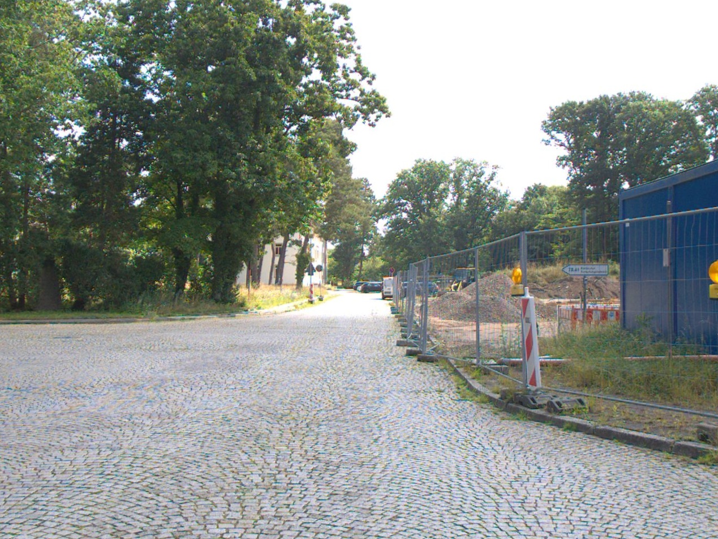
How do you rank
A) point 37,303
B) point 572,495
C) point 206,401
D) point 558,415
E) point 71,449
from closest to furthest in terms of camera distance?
point 572,495 → point 71,449 → point 558,415 → point 206,401 → point 37,303

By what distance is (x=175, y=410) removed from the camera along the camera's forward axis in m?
11.1

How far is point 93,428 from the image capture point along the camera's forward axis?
970 cm

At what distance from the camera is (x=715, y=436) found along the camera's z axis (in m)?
8.08

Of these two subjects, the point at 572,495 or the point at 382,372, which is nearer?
the point at 572,495

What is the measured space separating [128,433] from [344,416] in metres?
2.60

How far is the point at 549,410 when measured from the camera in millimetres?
10435

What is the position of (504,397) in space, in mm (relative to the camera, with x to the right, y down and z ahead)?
(1868, 1565, 11862)

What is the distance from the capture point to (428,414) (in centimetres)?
1093

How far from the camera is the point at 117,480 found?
7029 millimetres

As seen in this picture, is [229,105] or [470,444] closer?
[470,444]

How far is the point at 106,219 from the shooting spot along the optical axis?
42411mm

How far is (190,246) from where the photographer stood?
1681 inches

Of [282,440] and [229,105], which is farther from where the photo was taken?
[229,105]

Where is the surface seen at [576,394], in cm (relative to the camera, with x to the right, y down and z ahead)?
(290, 160, 1234)

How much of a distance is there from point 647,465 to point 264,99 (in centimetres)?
3439

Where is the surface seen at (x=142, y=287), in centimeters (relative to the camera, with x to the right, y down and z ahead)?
(-1047, 85, 4384)

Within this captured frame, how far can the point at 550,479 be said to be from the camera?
7333 mm

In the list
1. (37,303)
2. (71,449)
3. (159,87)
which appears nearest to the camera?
(71,449)

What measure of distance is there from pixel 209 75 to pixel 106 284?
10496 mm

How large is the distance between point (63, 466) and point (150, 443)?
1.24 meters

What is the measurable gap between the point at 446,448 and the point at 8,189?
35094 mm

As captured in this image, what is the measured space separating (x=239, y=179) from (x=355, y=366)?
24370mm
